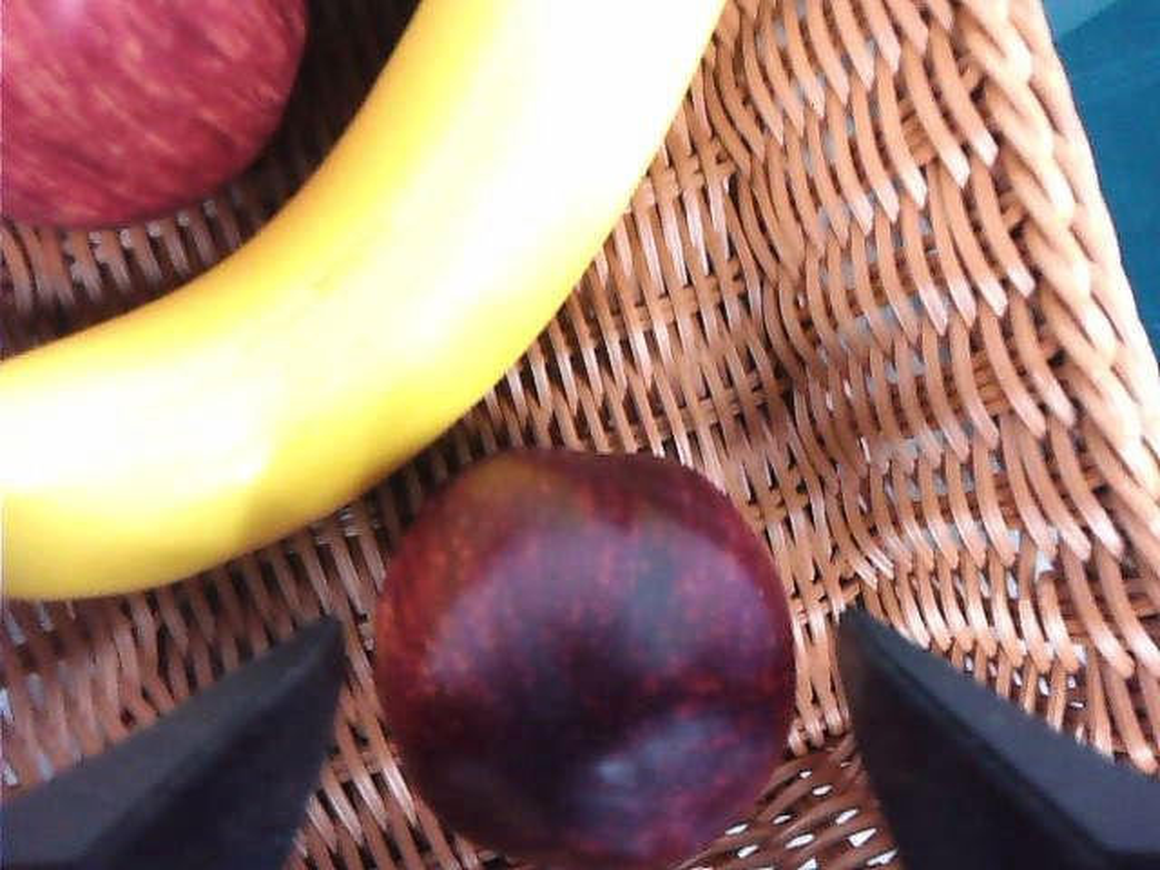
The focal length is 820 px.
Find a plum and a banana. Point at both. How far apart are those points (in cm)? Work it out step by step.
Plum: at (584, 658), depth ~ 9.8 cm
Banana: at (347, 309), depth ~ 11.8 cm
Difference across the image ~ 5.6 cm
Depth difference = 11.8 - 9.8 = 2.0 cm
Straight-line distance = sqrt(difference across the image**2 + depth difference**2) = sqrt(5.6**2 + 2.0**2) = 5.9 cm
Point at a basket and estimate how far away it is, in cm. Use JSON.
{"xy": [907, 363], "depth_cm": 14.4}
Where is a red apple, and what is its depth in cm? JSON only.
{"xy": [136, 93], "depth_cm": 10.3}
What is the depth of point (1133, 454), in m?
0.12
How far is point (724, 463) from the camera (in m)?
0.17
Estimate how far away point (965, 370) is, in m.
0.13
